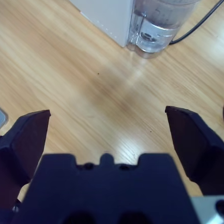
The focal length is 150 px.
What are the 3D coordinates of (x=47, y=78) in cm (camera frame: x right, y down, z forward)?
(-13.8, -7.1, 31.7)

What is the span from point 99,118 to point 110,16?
0.598 feet

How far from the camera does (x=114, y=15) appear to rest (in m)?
0.249

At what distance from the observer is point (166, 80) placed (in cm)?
31.5

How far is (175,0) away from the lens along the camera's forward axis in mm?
169

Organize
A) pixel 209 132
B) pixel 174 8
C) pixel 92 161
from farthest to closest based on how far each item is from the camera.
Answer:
1. pixel 92 161
2. pixel 174 8
3. pixel 209 132

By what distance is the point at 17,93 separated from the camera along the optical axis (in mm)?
315

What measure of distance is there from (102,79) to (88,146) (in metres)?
0.142

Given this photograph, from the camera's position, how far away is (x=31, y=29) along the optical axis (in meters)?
0.329

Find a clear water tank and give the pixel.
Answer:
(163,20)

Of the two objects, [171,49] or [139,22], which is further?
[171,49]

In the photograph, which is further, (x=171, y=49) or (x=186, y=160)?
(x=171, y=49)

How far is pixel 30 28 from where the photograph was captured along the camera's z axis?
1.081 ft

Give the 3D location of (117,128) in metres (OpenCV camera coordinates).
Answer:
(0.012, 0.033, 0.305)

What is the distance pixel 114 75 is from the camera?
0.317m

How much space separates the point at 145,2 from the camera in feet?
0.632

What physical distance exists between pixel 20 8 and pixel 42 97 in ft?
0.690

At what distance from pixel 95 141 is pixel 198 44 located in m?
0.293
